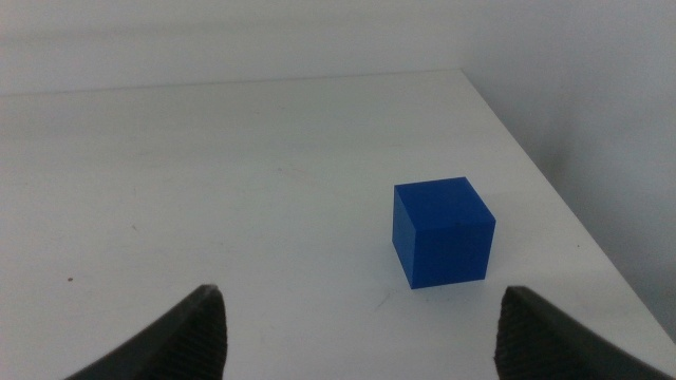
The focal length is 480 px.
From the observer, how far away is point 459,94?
1.900ft

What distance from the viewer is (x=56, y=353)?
280 mm

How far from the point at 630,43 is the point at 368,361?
447 mm

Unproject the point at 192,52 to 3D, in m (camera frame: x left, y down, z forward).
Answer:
(0.182, -0.171, 0.601)

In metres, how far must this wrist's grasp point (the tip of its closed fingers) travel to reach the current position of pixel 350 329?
0.180

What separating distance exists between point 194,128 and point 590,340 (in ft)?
1.575

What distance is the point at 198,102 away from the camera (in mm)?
572

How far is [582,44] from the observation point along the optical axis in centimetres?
59.1

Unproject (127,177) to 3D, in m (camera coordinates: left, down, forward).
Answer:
(0.191, -0.010, 0.433)

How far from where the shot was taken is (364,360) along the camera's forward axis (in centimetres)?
27.2

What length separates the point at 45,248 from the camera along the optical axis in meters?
0.356

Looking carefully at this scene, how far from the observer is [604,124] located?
558 mm

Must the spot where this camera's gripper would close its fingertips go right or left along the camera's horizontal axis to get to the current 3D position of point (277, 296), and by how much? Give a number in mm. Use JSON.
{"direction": "left", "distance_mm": 47}

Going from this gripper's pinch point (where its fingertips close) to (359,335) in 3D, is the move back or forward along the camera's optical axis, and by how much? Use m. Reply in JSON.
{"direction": "forward", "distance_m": 0.168}

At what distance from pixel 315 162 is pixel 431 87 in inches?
8.92

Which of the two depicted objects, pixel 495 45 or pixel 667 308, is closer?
pixel 667 308

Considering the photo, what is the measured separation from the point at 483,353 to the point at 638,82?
0.377 metres

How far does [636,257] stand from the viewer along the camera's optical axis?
0.516m

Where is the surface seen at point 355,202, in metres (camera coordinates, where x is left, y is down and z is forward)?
(-0.014, 0.011, 0.398)

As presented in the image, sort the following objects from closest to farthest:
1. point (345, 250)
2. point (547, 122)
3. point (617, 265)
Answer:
point (345, 250), point (617, 265), point (547, 122)

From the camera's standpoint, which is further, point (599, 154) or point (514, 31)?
point (514, 31)

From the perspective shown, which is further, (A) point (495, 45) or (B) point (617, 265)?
(A) point (495, 45)

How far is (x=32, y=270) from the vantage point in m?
0.337

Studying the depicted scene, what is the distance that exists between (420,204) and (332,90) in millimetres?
324

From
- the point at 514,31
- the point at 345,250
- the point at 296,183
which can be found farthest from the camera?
the point at 514,31

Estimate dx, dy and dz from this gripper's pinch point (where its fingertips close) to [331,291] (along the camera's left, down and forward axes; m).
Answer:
(0.011, 0.037, 0.198)

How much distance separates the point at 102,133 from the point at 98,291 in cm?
24.1
